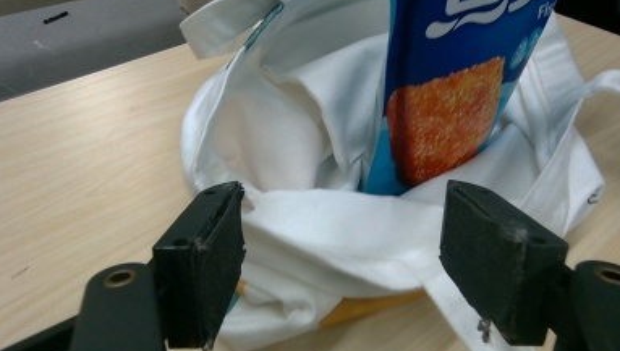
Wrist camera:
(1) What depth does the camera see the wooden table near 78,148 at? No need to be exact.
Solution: 29 cm
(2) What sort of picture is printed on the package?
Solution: It shows a golden-brown, crumbly-looking piece of food.
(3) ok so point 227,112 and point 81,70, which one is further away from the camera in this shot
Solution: point 81,70
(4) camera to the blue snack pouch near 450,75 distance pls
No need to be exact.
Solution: 17 cm
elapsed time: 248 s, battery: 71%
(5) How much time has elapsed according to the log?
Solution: 248 s
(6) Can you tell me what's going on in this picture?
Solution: A robot gripper's two black fingers are positioned over a white cloth bag on a light wood-look table, with a blue food package sticking out of the bag.
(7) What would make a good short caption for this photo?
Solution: Gripper reaching for a white cloth bag
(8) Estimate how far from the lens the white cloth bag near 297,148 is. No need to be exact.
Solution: 23 cm
